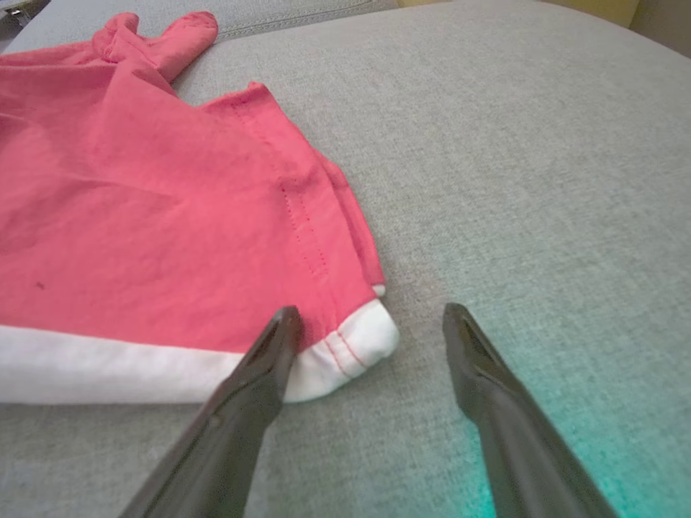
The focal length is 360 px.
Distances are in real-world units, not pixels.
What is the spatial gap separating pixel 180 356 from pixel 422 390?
0.225ft

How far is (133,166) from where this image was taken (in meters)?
0.154

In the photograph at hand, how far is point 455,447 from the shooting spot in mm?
84

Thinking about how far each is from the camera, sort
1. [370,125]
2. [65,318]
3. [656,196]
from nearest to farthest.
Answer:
[65,318]
[656,196]
[370,125]

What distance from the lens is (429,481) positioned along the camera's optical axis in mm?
81

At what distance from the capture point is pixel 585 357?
0.310ft

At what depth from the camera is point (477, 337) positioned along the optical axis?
8.6 cm

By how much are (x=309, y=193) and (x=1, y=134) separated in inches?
5.56

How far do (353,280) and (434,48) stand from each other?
19.7 centimetres

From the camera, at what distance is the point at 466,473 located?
0.265 feet

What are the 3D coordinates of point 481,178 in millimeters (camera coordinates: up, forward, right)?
(32, 143, 55)

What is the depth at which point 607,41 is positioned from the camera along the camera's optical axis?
242 mm

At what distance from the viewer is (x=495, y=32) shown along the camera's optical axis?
0.830 feet

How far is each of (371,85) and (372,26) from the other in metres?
0.119

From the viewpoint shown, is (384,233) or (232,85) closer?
(384,233)

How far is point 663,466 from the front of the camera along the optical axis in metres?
0.076

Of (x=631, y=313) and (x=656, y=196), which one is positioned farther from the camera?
(x=656, y=196)

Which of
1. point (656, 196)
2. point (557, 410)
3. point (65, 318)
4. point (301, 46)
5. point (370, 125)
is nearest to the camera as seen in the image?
point (557, 410)

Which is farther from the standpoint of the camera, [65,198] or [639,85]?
[639,85]

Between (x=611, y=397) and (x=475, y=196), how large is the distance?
8.2 centimetres

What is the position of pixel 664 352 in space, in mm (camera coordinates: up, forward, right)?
(-26, 93, 91)

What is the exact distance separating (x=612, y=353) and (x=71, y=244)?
0.176 meters

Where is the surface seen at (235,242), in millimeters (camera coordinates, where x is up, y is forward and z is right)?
(6, 127, -38)
